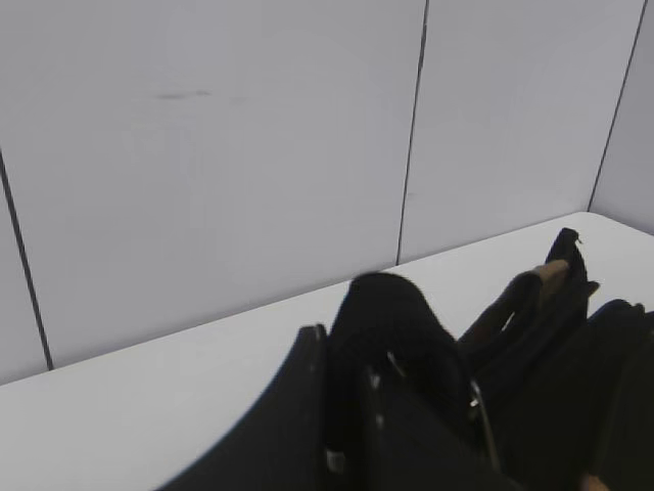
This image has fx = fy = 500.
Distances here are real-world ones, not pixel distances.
**I'd like to know the distance between the spot at (x=122, y=369) and the spot at (x=253, y=59).**
Going straight from the spot at (x=122, y=369) to the spot at (x=253, y=59) covers 32.2 cm.

**What's the distance to the spot at (x=18, y=107) from the camera position?**
The spot at (x=18, y=107) sits 38.1 cm from the camera.

**Camera-to-spot at (x=233, y=247) range?**
The picture puts the spot at (x=233, y=247) at a depth of 53.1 cm.

**So how far away from us is the spot at (x=483, y=228) in this picture?**
From the lens, the spot at (x=483, y=228) is about 71.6 cm away.

**Find the depth of the spot at (x=138, y=124).**
The distance from the camera to the spot at (x=138, y=124) is 42.5 cm.

